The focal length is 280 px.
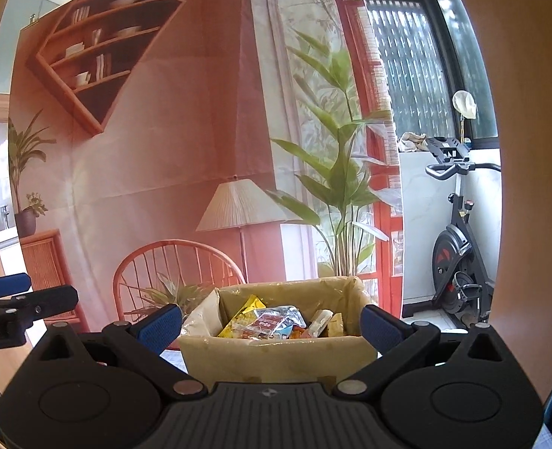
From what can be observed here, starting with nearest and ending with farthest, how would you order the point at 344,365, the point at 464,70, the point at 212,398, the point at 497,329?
the point at 212,398, the point at 344,365, the point at 497,329, the point at 464,70

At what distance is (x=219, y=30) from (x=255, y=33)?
0.103 meters

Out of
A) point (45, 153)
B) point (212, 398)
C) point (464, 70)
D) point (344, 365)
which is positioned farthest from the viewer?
point (464, 70)

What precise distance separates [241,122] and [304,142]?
179 mm

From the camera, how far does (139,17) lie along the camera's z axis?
600mm

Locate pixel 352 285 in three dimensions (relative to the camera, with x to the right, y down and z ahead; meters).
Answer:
(0.149, 0.118, 0.525)

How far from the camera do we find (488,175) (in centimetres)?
128.8

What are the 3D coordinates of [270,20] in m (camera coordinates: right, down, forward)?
(-0.012, -0.603, 0.673)

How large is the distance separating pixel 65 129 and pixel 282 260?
0.764m

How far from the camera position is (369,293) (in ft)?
2.767

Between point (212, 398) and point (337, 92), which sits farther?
point (337, 92)

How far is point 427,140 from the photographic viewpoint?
138.3 centimetres

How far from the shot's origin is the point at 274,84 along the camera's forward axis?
0.708 meters

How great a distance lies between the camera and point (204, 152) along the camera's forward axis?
0.706m

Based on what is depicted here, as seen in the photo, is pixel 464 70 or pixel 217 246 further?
pixel 464 70

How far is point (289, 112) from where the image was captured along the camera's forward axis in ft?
2.386

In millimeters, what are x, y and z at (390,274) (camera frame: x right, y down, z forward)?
(373, 159, 855)

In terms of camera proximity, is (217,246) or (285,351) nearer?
(285,351)

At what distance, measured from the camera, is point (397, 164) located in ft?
2.650

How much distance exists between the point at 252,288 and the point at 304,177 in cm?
34.6

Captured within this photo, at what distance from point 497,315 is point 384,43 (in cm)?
205.0

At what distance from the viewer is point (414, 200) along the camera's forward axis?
1712 mm

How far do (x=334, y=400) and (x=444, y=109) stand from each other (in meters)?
2.356
